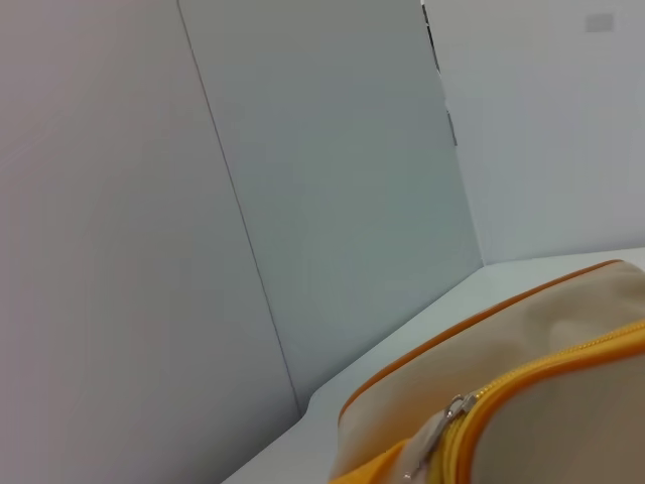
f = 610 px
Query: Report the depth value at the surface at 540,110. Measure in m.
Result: 0.750 m
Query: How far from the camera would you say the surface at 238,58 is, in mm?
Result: 550 mm
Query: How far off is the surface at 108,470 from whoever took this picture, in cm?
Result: 42.5 cm
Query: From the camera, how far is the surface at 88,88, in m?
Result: 0.440 m
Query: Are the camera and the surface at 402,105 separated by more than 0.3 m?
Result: Yes
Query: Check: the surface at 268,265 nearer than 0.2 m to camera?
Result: No
